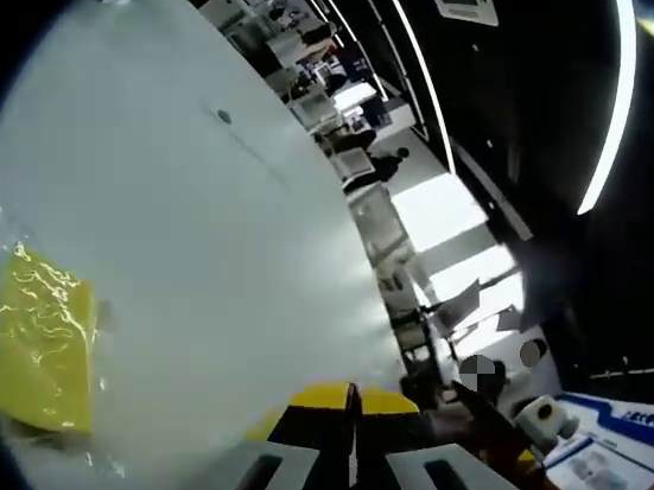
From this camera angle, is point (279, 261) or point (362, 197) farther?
point (362, 197)

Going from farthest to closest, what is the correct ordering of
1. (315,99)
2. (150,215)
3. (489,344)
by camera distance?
(489,344) > (315,99) > (150,215)

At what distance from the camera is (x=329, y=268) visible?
1.772 feet

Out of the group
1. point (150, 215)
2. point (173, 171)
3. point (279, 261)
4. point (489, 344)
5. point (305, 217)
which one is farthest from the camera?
point (489, 344)

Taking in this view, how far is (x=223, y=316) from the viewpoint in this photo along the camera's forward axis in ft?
0.745

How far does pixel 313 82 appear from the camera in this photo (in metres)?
2.613

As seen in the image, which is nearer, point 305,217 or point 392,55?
point 305,217

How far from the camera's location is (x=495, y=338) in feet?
10.797

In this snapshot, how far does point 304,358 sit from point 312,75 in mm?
3403

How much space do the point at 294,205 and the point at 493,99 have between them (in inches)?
138.32

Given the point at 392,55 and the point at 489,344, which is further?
the point at 392,55

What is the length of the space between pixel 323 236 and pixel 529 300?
2.783ft

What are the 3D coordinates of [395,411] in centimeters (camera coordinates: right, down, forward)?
(2.4, 6.0, 7.4)

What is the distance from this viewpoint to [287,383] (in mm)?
251

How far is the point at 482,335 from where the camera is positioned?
3.411m

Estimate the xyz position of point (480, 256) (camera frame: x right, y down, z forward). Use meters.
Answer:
(2.938, 0.185, 4.211)

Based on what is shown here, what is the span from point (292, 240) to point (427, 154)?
630.8cm

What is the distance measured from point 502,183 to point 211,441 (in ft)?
15.554

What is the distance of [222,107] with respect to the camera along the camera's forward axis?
42.2 cm

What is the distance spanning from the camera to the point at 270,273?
336 millimetres

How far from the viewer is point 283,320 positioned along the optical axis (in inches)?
12.20

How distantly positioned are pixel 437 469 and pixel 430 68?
4955mm

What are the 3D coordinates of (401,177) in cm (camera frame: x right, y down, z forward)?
(177.2, -166.3, 576.0)
